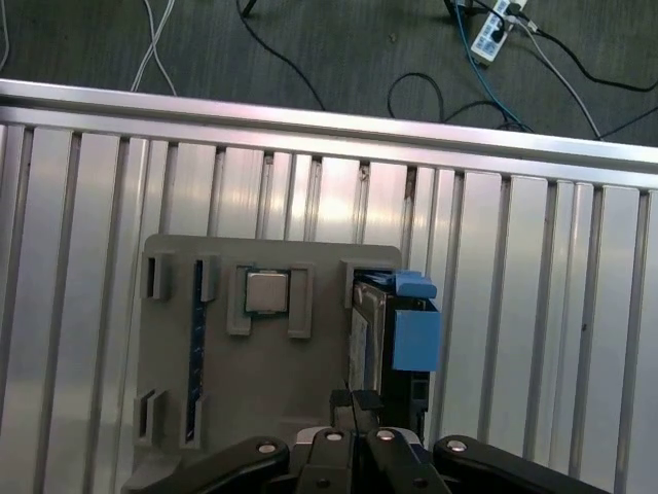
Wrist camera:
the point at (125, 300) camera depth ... 33.3 centimetres.
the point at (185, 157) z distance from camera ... 33.6 centimetres.
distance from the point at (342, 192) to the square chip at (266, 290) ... 10.1 centimetres.
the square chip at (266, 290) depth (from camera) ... 31.7 centimetres.
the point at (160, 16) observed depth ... 118.5 centimetres.
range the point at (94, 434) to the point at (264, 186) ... 24.9 centimetres.
